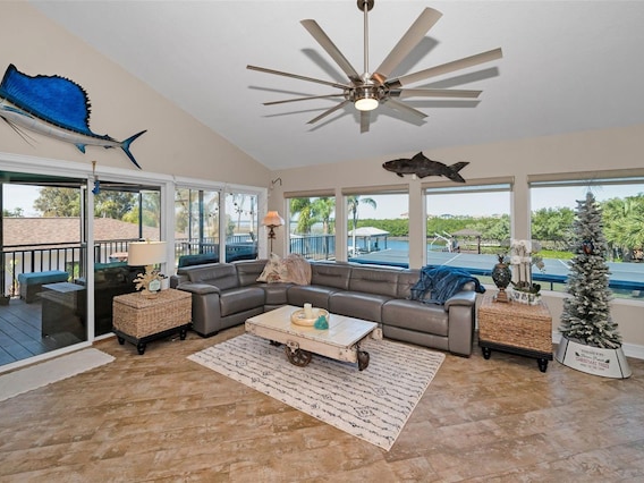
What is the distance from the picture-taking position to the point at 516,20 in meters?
2.37

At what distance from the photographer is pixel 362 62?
9.86ft

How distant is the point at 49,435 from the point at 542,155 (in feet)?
17.4

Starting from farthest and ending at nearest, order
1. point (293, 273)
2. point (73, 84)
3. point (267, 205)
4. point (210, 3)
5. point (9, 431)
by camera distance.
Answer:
point (267, 205) → point (293, 273) → point (73, 84) → point (210, 3) → point (9, 431)

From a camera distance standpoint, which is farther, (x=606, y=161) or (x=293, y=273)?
(x=293, y=273)

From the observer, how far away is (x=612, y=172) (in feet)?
11.1

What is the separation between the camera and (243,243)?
19.0 ft

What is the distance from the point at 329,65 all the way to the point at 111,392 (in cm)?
357

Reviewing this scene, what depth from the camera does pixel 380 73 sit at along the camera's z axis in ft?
5.89

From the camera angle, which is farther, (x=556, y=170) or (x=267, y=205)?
(x=267, y=205)

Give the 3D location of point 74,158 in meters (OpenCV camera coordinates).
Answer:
(-2.72, -0.91, 3.34)

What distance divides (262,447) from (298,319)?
128 cm

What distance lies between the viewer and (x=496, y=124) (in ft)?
12.0

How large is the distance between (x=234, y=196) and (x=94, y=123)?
2.33 metres

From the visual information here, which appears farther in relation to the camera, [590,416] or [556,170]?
[556,170]

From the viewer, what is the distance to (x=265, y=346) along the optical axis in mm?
3509

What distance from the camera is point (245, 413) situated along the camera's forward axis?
7.54 ft

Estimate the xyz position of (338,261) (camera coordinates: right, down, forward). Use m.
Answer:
(0.28, 0.35, 5.39)

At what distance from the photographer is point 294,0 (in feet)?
8.14

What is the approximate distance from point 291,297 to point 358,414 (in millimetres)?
2429

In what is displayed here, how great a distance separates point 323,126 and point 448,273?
2.59 meters

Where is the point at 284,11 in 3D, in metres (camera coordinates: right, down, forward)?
(-0.32, -1.94, 2.60)

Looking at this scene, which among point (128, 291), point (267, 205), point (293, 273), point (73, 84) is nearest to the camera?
point (73, 84)
